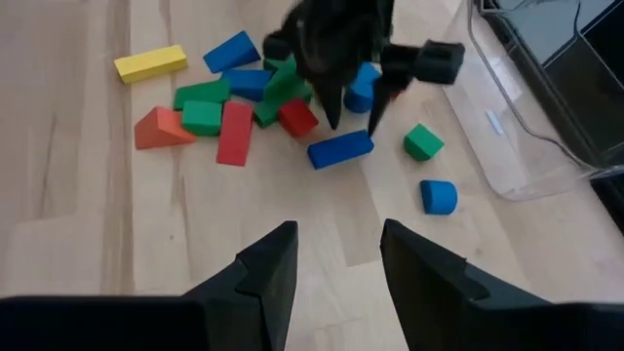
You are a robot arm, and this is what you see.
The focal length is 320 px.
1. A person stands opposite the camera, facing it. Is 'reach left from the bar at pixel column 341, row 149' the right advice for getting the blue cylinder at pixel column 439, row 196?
yes
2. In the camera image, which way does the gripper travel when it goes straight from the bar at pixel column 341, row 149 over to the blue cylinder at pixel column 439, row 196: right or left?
right
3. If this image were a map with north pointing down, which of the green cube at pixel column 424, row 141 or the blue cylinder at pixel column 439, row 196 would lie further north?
the blue cylinder
